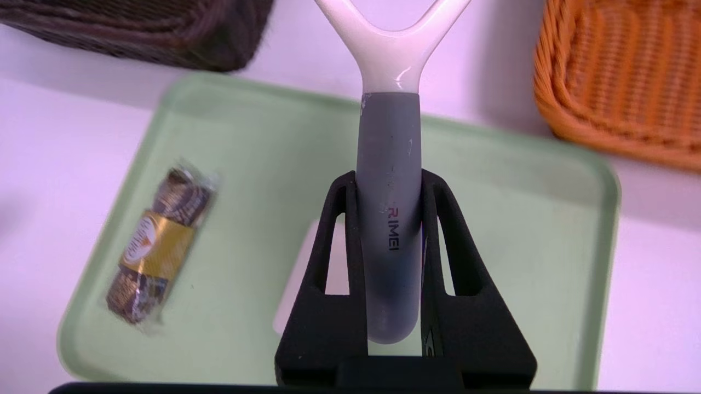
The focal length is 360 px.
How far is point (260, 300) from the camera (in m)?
0.273
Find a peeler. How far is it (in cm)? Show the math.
Location: (389, 180)
Endpoints: (393, 31), (393, 343)
Size in the image = 343 − 31 = 312 px
True size ≈ 10.0 cm
Depth = focal length × true size / size in the image = 360 × 10.0 / 312 = 11.5 cm
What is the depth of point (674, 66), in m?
0.270
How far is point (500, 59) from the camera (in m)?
0.304
